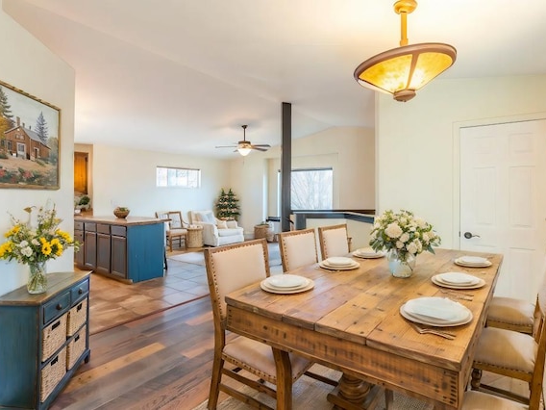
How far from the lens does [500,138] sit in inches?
117

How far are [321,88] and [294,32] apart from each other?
1544 mm

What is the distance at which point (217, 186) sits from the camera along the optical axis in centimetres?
969

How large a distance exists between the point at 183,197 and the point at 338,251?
265 inches

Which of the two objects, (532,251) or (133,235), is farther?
(133,235)

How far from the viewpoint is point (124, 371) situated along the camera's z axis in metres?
2.23

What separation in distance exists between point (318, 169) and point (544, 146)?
529 centimetres

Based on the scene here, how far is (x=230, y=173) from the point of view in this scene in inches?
395

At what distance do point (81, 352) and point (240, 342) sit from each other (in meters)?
1.37

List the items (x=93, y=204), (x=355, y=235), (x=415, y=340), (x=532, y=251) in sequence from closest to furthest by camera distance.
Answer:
(x=415, y=340)
(x=532, y=251)
(x=355, y=235)
(x=93, y=204)

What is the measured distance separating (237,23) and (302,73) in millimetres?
1186

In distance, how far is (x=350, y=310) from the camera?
52.7 inches

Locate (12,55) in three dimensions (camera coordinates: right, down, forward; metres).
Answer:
(-1.70, -0.97, 1.95)

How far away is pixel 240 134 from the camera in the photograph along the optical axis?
7.02 m

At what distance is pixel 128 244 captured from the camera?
4406 millimetres

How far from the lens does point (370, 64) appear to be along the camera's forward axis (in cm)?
186

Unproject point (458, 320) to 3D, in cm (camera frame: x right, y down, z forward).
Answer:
(70, 44, 118)

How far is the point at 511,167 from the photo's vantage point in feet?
9.60

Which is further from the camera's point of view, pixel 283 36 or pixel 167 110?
pixel 167 110

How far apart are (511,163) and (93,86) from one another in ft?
15.9

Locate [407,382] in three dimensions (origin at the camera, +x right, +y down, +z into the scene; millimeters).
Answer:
(442, 585, 1020)

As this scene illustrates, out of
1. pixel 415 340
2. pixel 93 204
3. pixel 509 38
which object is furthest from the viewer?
pixel 93 204

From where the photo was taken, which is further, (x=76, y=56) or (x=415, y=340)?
(x=76, y=56)
